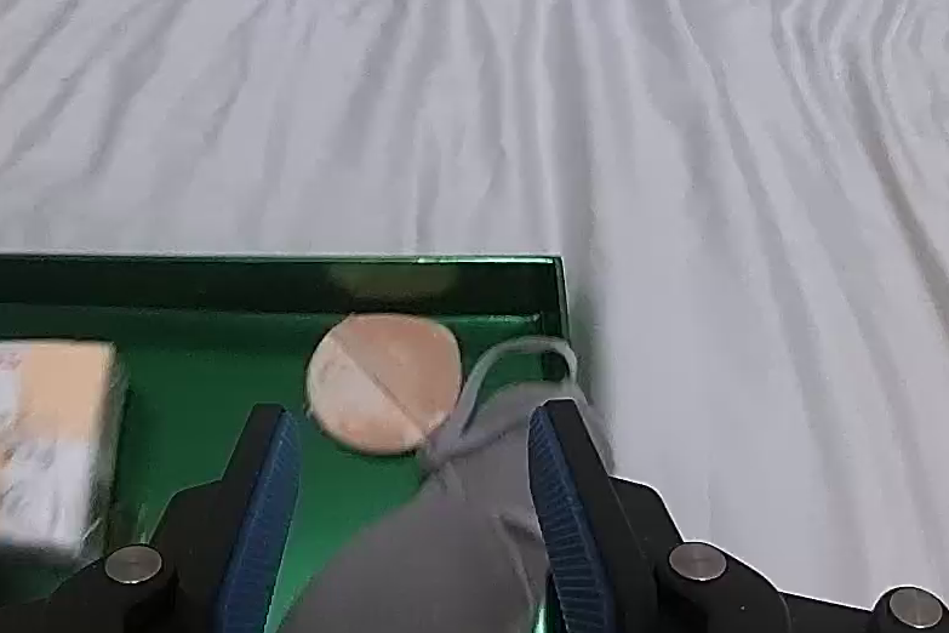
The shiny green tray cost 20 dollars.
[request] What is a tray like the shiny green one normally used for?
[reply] It is normally used for holding or carrying things.
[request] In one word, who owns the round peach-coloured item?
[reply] Unknown
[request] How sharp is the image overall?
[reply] Slightly blurry and grainy
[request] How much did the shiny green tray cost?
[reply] The shiny green tray cost 20 dollars.
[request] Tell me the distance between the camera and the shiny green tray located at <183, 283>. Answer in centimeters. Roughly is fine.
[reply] Maybe 29 cm.
